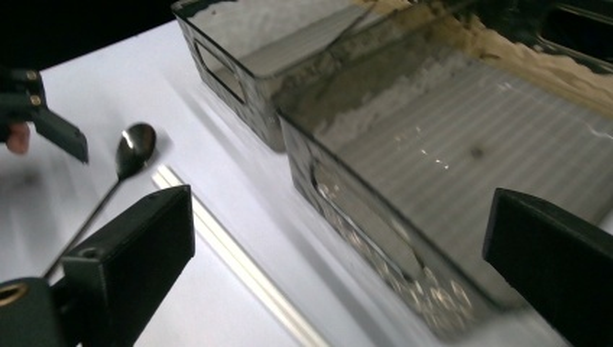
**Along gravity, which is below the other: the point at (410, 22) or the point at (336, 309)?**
The point at (336, 309)

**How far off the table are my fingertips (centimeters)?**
10.4 centimeters

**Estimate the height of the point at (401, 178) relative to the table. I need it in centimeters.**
0.0 centimeters

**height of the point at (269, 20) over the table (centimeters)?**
2.6 centimeters

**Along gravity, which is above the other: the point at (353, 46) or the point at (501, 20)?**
The point at (353, 46)

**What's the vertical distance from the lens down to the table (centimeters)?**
19.7 centimeters

